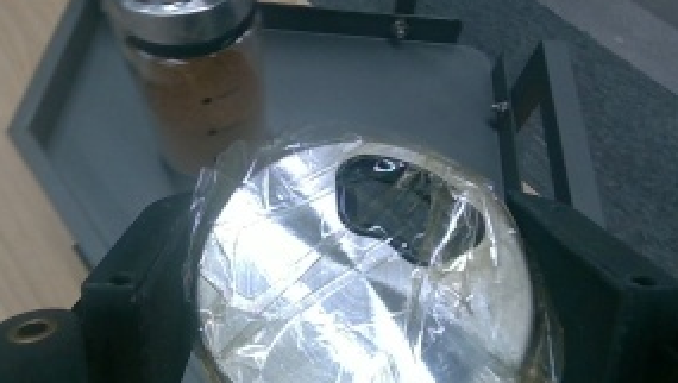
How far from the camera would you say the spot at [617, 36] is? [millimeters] Roughly 1696 millimeters.
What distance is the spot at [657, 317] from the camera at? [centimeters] Roughly 7.2 centimeters.
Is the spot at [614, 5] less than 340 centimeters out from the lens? Yep.
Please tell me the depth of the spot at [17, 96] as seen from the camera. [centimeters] Roughly 50.4 centimeters.
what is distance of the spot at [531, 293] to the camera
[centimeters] Roughly 8.5 centimeters.
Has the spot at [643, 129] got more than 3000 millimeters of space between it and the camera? Nope.
